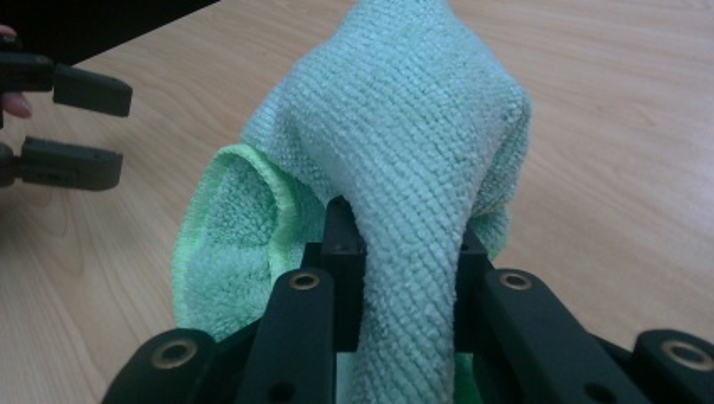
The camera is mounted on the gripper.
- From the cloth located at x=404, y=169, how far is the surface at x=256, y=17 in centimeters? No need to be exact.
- 41 centimetres
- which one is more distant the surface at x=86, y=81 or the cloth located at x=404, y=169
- the surface at x=86, y=81
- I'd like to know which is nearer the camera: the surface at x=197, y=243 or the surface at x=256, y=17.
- the surface at x=197, y=243
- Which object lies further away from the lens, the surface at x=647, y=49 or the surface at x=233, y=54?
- the surface at x=233, y=54
